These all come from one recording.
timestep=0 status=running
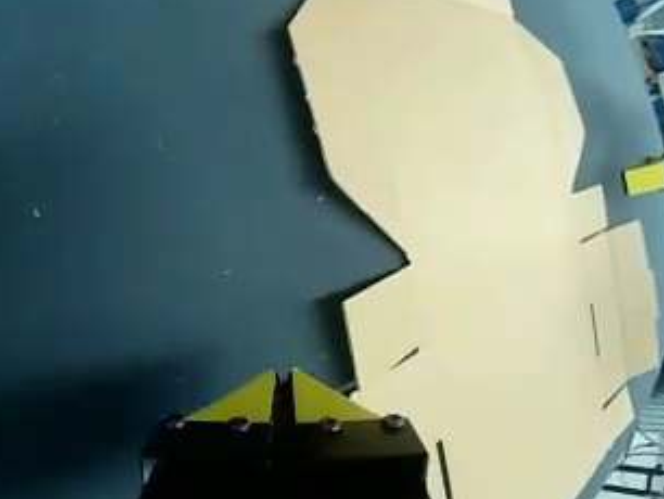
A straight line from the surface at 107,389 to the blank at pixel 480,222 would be 0.19 m long.
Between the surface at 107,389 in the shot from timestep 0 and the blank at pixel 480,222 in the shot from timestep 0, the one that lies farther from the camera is the blank at pixel 480,222 in the shot from timestep 0.
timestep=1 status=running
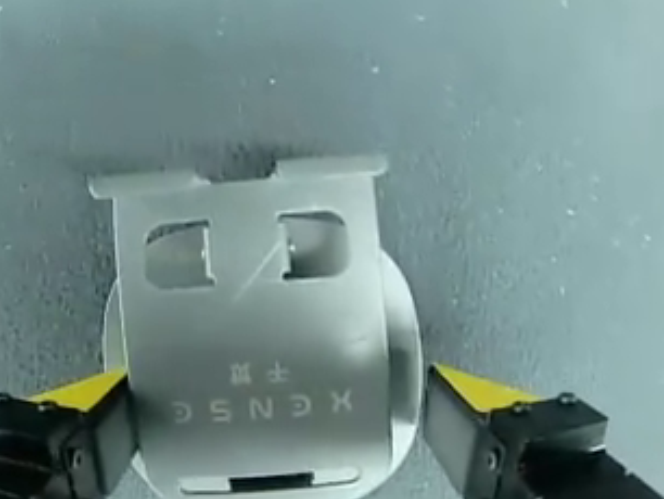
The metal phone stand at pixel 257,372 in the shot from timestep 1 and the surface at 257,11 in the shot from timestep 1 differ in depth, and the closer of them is the metal phone stand at pixel 257,372 in the shot from timestep 1.
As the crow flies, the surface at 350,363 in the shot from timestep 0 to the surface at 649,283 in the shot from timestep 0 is 0.33 m.
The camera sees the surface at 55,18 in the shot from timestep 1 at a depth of 0.11 m.
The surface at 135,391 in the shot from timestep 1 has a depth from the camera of 0.09 m.
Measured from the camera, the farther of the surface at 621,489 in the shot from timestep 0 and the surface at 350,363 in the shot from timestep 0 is the surface at 621,489 in the shot from timestep 0.
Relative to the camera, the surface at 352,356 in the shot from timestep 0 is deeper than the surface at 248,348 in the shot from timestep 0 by 0.02 m.
